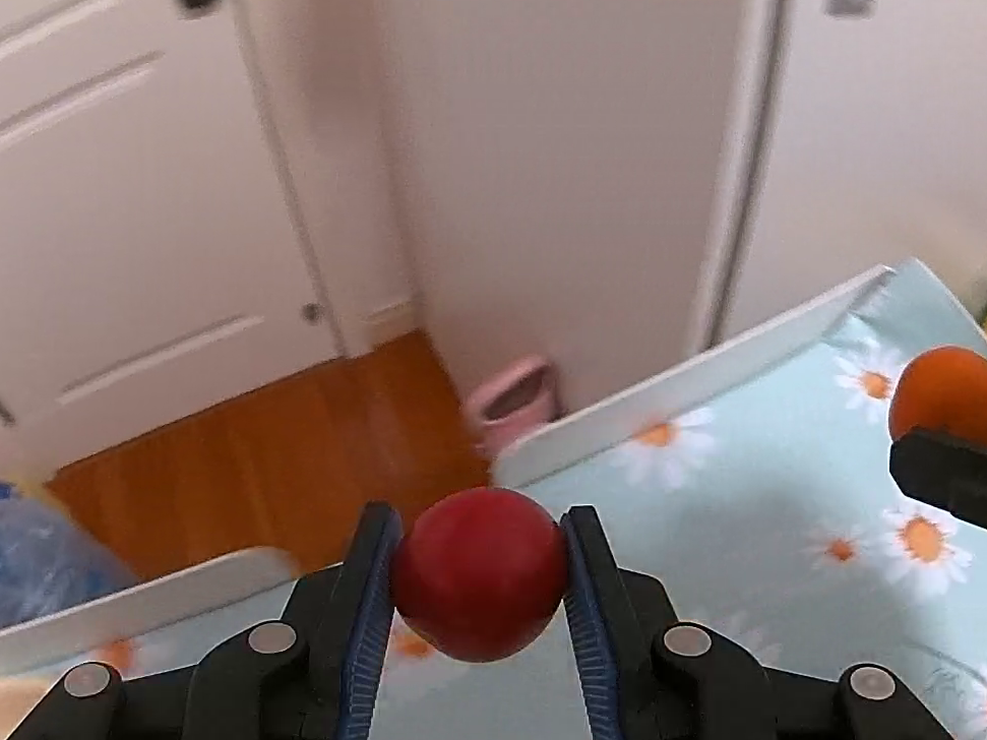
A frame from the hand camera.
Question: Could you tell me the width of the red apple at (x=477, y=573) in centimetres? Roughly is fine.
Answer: 3

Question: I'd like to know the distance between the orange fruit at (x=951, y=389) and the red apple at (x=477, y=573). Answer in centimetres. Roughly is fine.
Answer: 13

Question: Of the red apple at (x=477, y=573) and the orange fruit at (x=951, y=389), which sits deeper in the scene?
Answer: orange fruit

